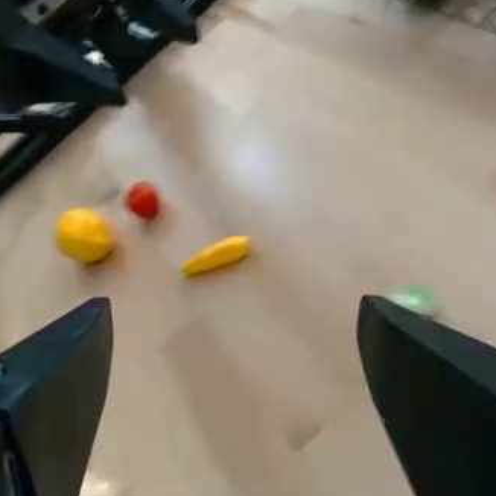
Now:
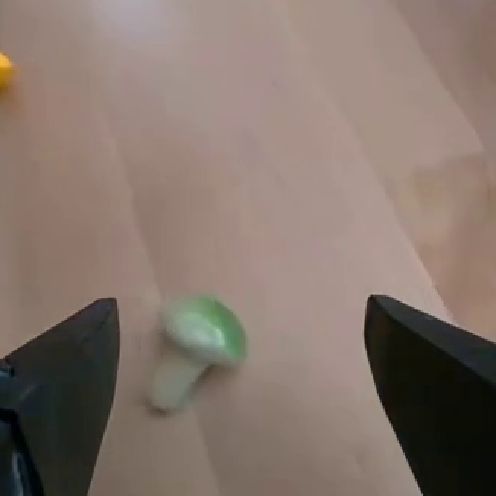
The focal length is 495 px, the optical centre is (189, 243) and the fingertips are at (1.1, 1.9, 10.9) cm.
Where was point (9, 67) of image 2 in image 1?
[247, 240]
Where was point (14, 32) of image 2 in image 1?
[236, 222]
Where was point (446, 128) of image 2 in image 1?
[494, 145]
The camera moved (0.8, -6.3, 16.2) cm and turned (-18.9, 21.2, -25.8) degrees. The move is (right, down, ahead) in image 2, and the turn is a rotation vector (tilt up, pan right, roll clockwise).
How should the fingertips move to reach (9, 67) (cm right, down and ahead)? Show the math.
Same point in image 1: (247, 240)
Lens distortion: small
With the camera's turn undone = (247, 240) rotated by (18.9, -21.2, 25.8) degrees = (98, 57)
Parallax in x = 98 - 9 = 89 px
Pixels from centre = 98 - 189 = -91 px
Depth = (focal length · move right - pixels from centre · move ahead) / parallax = (495 · 0.8 - (-91) · 16.2) / 89 = (396 - (-1474.2)) / 89 = 1870.2 / 89 = 21.0 cm
Right of the camera = (x - centre x) · depth / focal length = (9 - 189) · 21.0 / 495 = -7.6 cm
Down from the camera = (y - centre y) · depth / focal length = (67 - 243) · 21.0 / 495 = -7.5 cm
From the fingertips = (right, down, depth) - fingertips = (-7.6, -7.5, 21.0) - (1.1, 1.9, 10.9) = (-8.7, -9.4, 10.1) cm
Between the fingers? no
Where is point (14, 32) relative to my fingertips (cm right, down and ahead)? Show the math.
Same point in image 1: (236, 222)
Lens distortion: small
With the camera's turn undone = (236, 222) rotated by (18.9, -21.2, 25.8) degrees = (96, 32)
Parallax in x = 96 - 14 = 82 px
Pixels from centre = 96 - 189 = -93 px
Depth = (focal length · move right - pixels from centre · move ahead) / parallax = (495 · 0.8 - (-93) · 16.2) / 82 = (396 - (-1506.6)) / 82 = 1902.6 / 82 = 23.2 cm
Right of the camera = (x - centre x) · depth / focal length = (14 - 189) · 23.2 / 495 = -8.2 cm
Down from the camera = (y - centre y) · depth / focal length = (32 - 243) · 23.2 / 495 = -9.9 cm
From the fingertips = (right, down, depth) - fingertips = (-8.2, -9.9, 23.2) - (1.1, 1.9, 10.9) = (-9.3, -11.8, 12.3) cm
Between the fingers? no
